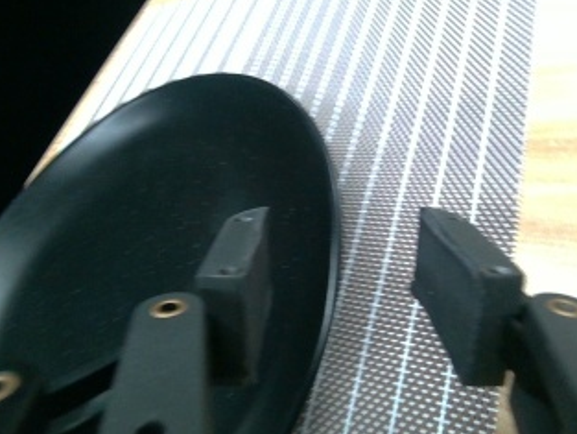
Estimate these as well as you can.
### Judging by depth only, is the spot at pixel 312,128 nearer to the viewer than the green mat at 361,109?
green mat not visible

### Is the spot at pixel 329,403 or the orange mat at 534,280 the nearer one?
not in the image

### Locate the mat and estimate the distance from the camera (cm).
419,113, 15.7 cm

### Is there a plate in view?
yes

